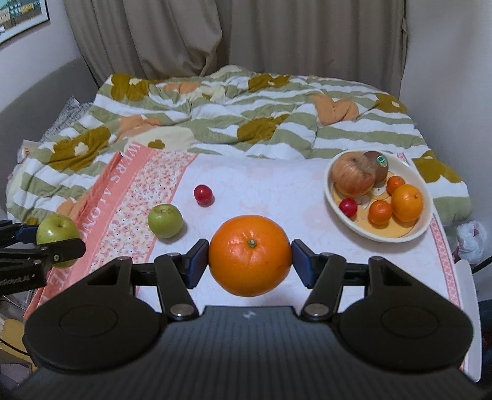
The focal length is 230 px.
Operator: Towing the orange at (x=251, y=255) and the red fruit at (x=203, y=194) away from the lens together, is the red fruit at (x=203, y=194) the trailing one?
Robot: no
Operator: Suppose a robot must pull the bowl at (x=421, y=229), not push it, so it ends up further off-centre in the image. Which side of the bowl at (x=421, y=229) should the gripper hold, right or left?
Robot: right
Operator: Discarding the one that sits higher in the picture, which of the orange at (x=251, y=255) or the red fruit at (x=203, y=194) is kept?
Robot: the orange
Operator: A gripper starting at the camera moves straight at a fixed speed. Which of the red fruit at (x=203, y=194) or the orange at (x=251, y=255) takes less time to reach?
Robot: the orange
